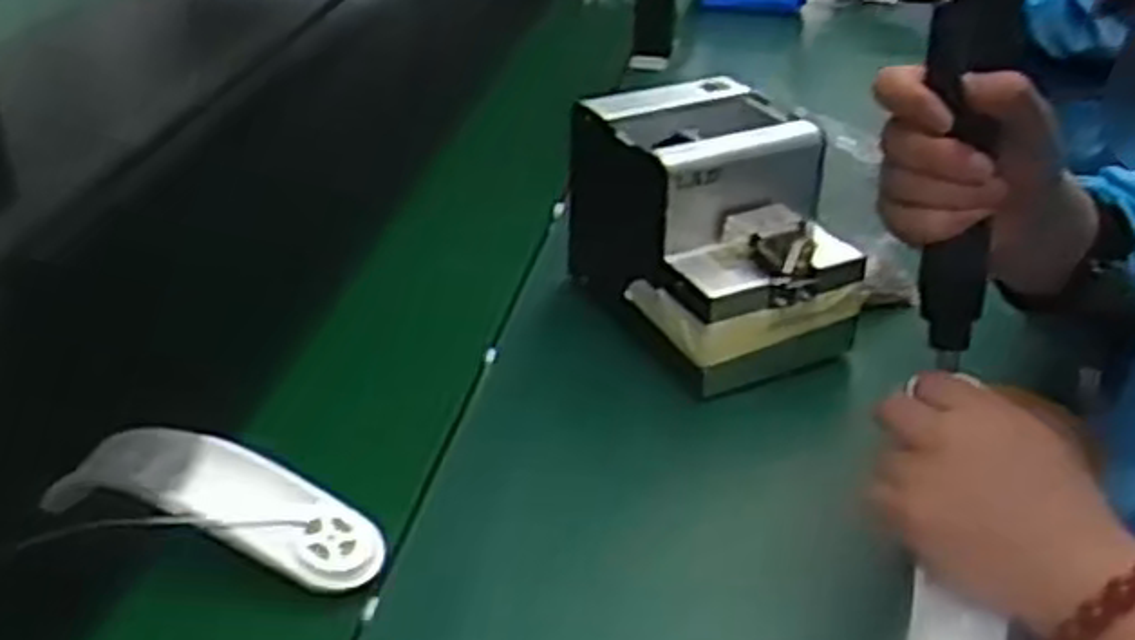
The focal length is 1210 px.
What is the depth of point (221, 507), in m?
0.65
